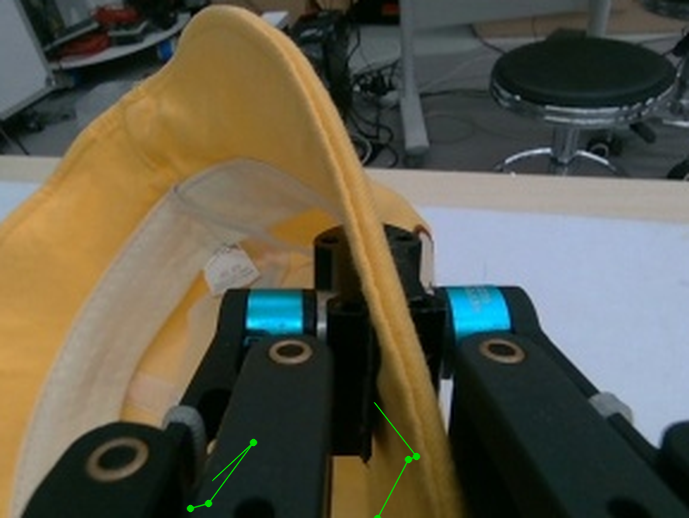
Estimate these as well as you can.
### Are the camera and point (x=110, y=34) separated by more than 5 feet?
Yes.

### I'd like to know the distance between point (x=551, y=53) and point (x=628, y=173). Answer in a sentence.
A string stretched from point (x=551, y=53) to point (x=628, y=173) would measure 1.7 feet.

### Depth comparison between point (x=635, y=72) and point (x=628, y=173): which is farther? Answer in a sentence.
In terms of distance to the camera, between point (x=635, y=72) and point (x=628, y=173) the larger belongs to point (x=628, y=173).

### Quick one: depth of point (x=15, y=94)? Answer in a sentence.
The camera sees point (x=15, y=94) at a depth of 6.9 feet.

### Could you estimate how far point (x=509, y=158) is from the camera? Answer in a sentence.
The distance from the camera to point (x=509, y=158) is 4.9 feet.

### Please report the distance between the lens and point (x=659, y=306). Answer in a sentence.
The depth at point (x=659, y=306) is 0.8 feet.

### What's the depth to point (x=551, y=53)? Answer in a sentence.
Relative to the camera, point (x=551, y=53) sits at a depth of 3.4 feet.

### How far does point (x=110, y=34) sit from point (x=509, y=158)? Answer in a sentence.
Measured in 3D, the distance from point (x=509, y=158) to point (x=110, y=34) is 6.8 feet.

